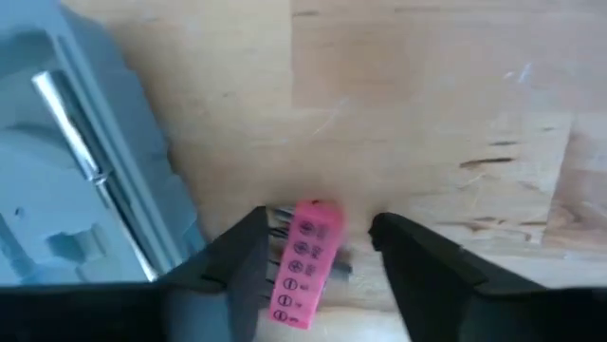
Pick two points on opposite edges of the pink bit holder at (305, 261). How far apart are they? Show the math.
Actual size ≈ 1.8 cm
Edge pixels: (282, 256), (330, 269)
Size in pixels = √((330 - 282)² + (269 - 256)²) = 50 px
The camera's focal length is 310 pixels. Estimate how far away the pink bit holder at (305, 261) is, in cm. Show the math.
Distance from the camera = focal length · actual size / size in pixels = 310 · 1.8 / 50 = 11.2 cm
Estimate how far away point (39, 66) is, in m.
0.099
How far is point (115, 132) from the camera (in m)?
0.089
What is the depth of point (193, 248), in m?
0.112
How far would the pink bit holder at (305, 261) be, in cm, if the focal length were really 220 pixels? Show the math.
Distance from the camera = focal length · actual size / size in pixels = 220 · 1.8 / 50 = 7.9 cm
